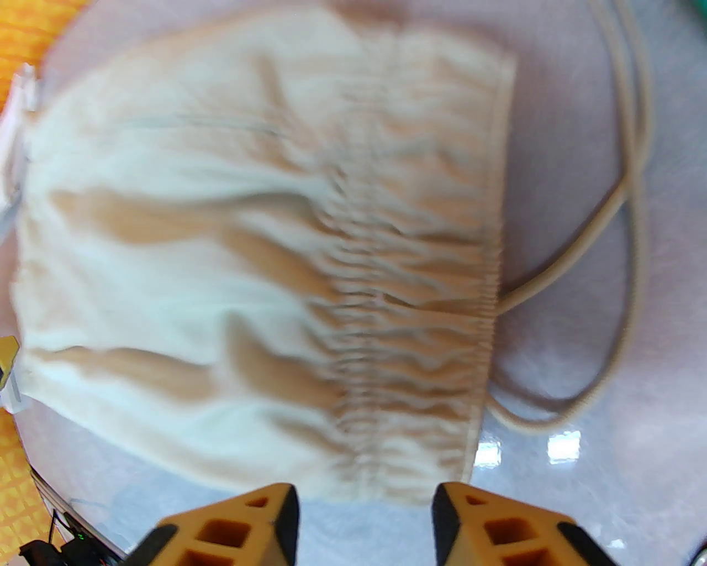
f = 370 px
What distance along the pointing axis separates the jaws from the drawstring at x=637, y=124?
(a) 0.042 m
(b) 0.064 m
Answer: b
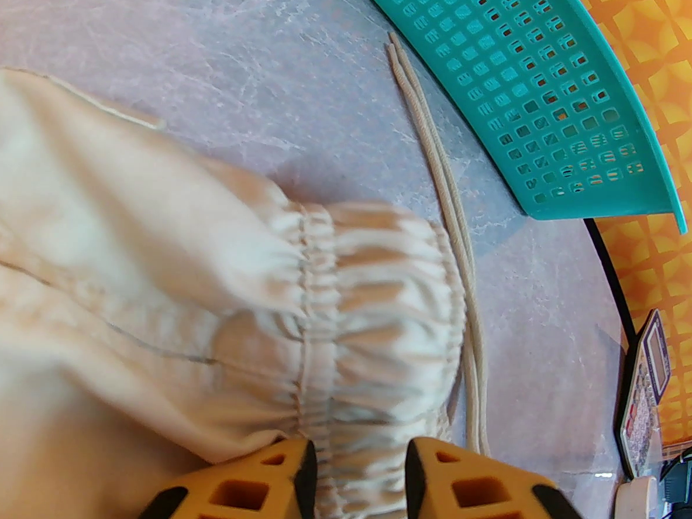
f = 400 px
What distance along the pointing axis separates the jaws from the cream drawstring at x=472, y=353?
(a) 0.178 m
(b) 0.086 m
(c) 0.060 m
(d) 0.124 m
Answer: c
